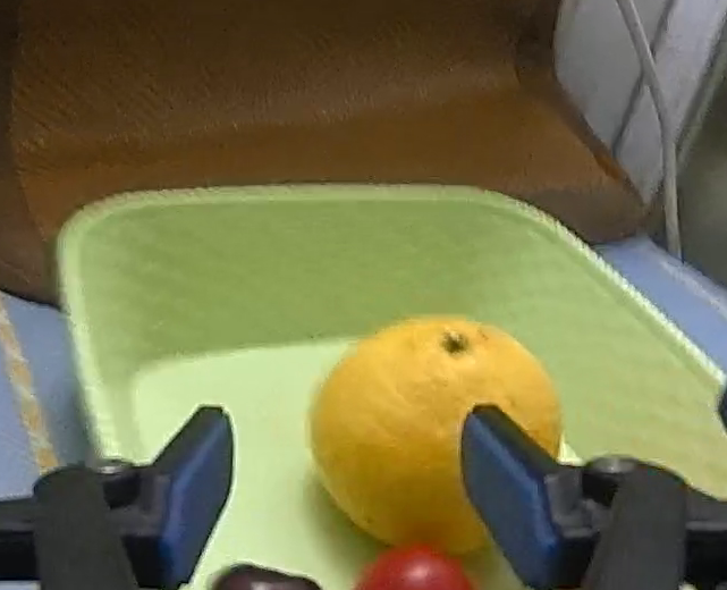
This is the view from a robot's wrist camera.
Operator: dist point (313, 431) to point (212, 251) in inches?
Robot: Approximately 3.1 inches.
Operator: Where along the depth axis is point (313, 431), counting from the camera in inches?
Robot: Approximately 8.7 inches.
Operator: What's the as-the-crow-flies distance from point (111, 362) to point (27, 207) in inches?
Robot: Approximately 5.0 inches.
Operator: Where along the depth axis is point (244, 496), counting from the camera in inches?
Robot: Approximately 9.3 inches.
